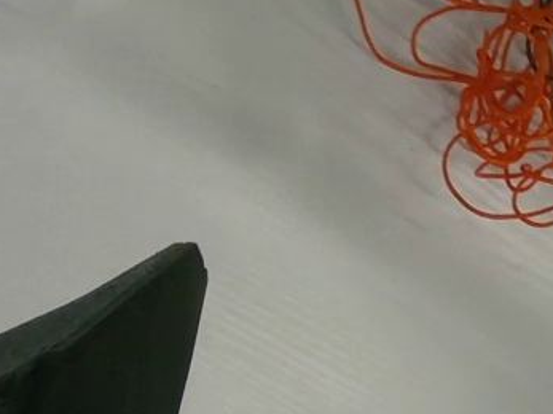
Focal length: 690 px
Q: Please tell me the depth of the point at (257,132) as seen from the camera.
A) 9.8 cm
B) 16.4 cm
C) 46.4 cm
D) 27.6 cm
A: D
Q: The point at (424,13) is it farther from camera than the point at (515,374)?
A) No
B) Yes
A: A
Q: I'd like the distance from the camera to the point at (187,32).
A) 26.5 cm
B) 49.1 cm
A: A
Q: Could you work out the distance between the point at (349,207) and the point at (257,132)?
A) 4.8 cm
B) 21.7 cm
C) 10.2 cm
A: A
Q: Which is closer to where the photo was taken from, the point at (201,331) or the point at (475,115)?
A) the point at (475,115)
B) the point at (201,331)
A: A
Q: What's the distance from my viewpoint to the point at (349,207)?
A) 14.5 cm
B) 28.2 cm
A: B
